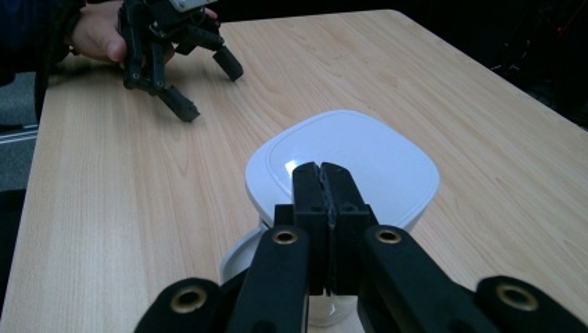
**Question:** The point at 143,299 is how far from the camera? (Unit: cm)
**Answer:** About 20.5cm from the camera.

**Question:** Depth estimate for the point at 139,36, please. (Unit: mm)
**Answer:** 289mm, roughly.

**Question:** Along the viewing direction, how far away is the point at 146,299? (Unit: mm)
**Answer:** Around 205mm.

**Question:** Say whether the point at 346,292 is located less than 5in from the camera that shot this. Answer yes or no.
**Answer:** yes

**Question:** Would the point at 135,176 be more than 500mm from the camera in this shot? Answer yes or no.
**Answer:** no

